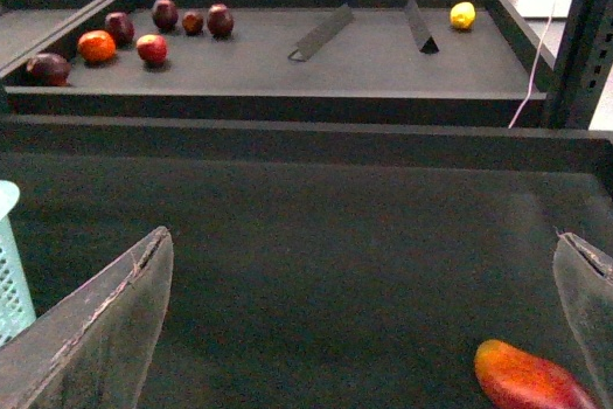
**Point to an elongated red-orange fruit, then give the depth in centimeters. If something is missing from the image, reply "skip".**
(534, 385), 44 cm

